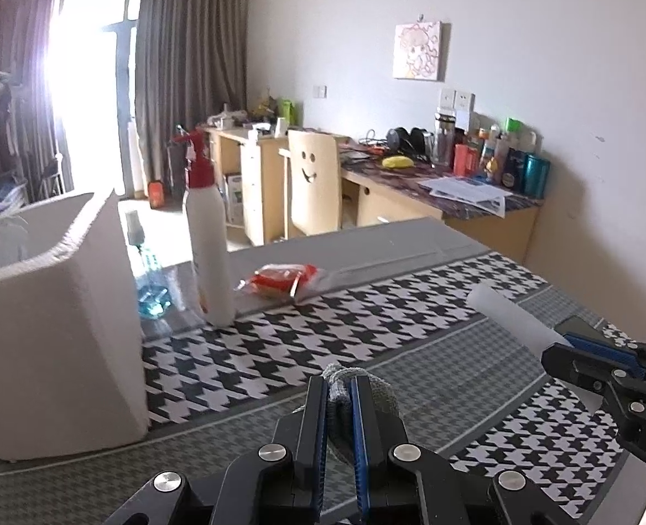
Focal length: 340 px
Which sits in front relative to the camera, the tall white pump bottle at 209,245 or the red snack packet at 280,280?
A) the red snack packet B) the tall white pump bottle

B)

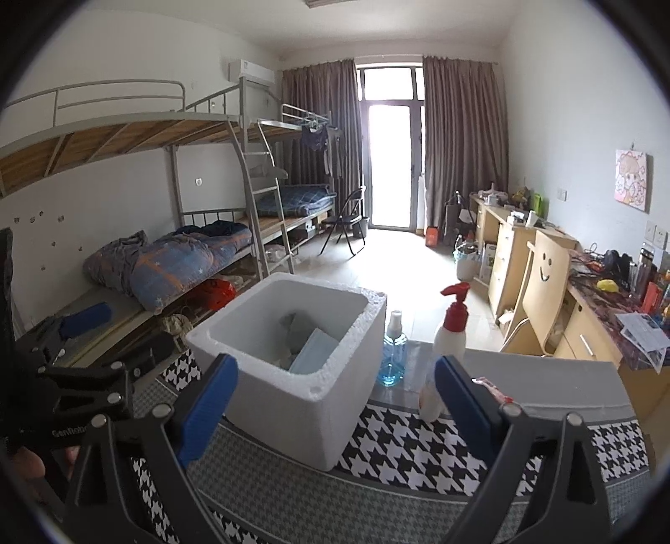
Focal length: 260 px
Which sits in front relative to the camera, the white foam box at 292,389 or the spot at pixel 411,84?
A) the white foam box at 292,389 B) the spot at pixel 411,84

A)

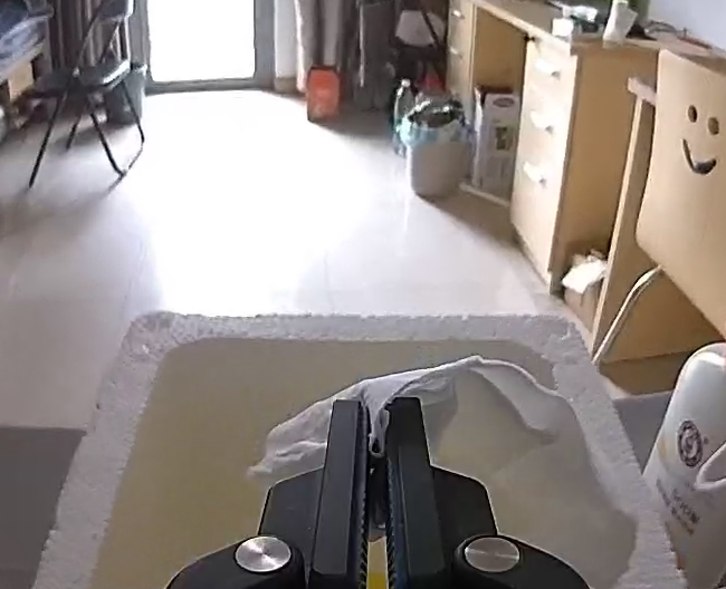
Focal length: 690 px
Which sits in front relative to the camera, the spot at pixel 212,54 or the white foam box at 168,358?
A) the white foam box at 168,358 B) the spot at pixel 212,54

A)

